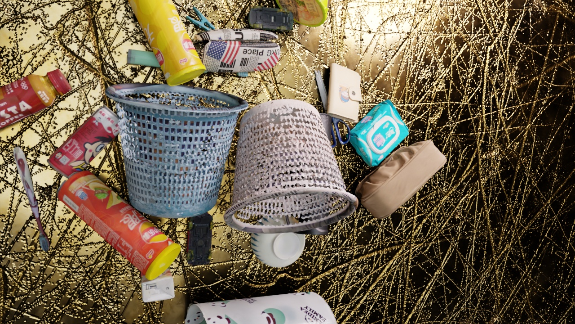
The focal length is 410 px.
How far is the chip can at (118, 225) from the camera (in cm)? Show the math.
Opposite edges: (65, 181), (168, 267)
Physical size parallel to the image plane ≈ 22.5 cm
Size in pixels = √((168 − 65)² + (267 − 181)²) = 134 px
Depth = focal length × physical size ÷ size in pixels = 410 × 22.5 ÷ 134 = 68.8 cm
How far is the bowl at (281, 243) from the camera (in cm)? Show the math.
Opposite edges: (250, 241), (305, 241)
Physical size parallel to the image plane ≈ 11.5 cm
Size in pixels = 305 − 250 = 55 px
Depth = focal length × physical size ÷ size in pixels = 410 × 11.5 ÷ 55 = 85.7 cm
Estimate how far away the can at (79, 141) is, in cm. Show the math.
Opposite edges: (58, 172), (115, 114)
Physical size parallel to the image plane ≈ 14.1 cm
Size in pixels = √((115 − 58)² + (172 − 114)²) = 81 px
Depth = focal length × physical size ÷ size in pixels = 410 × 14.1 ÷ 81 = 71.4 cm
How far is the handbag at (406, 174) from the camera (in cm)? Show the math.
Opposite edges: (365, 208), (434, 145)
Physical size parallel to the image plane ≈ 20.5 cm
Size in pixels = √((434 − 365)² + (208 − 145)²) = 93 px
Depth = focal length × physical size ÷ size in pixels = 410 × 20.5 ÷ 93 = 90.4 cm
